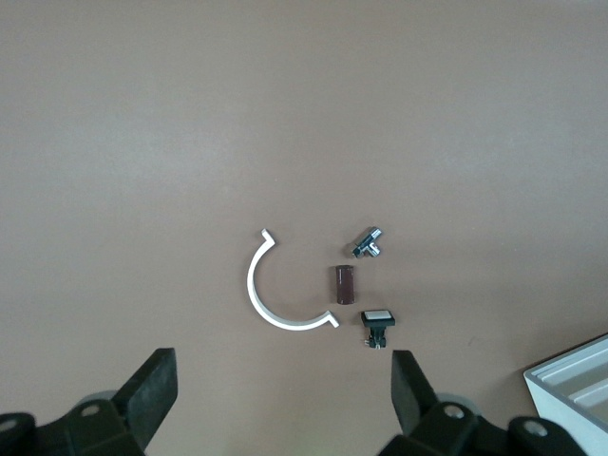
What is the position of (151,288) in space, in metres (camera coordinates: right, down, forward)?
(-0.256, 0.093, 0.604)

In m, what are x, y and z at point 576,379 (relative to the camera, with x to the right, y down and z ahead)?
(0.467, 0.256, 0.634)

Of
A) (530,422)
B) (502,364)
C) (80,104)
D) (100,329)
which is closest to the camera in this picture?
(530,422)

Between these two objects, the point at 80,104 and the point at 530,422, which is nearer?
the point at 530,422

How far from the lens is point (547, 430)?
0.095 meters

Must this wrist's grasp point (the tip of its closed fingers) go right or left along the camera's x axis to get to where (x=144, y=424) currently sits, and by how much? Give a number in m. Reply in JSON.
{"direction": "left", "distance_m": 0.046}

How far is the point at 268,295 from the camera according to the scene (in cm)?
61.6

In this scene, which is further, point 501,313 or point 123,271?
point 501,313

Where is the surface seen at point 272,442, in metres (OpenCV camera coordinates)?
(-0.061, 0.370, 0.644)

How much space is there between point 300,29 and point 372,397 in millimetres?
626

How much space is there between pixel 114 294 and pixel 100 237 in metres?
0.096

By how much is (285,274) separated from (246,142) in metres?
0.224

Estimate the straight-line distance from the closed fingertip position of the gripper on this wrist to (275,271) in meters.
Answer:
0.450

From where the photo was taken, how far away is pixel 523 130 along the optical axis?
0.612 m

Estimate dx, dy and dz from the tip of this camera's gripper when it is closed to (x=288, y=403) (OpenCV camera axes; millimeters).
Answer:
(-22, 236, 474)

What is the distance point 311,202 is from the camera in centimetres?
60.4

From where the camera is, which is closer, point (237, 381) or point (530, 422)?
point (530, 422)

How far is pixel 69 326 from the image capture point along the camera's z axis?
603 millimetres

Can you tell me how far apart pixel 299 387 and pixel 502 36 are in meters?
0.675

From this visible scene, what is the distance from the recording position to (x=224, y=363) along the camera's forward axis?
0.624 meters

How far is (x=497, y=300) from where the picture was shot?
0.641 metres

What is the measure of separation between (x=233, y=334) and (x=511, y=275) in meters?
0.491

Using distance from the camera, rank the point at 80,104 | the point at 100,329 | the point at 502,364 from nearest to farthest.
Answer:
the point at 80,104
the point at 100,329
the point at 502,364

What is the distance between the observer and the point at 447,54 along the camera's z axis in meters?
0.592

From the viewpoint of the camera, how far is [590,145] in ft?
2.042

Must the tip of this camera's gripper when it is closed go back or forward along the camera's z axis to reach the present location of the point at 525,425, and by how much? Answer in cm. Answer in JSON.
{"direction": "back", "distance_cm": 6.7}

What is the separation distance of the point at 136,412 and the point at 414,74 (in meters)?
0.612
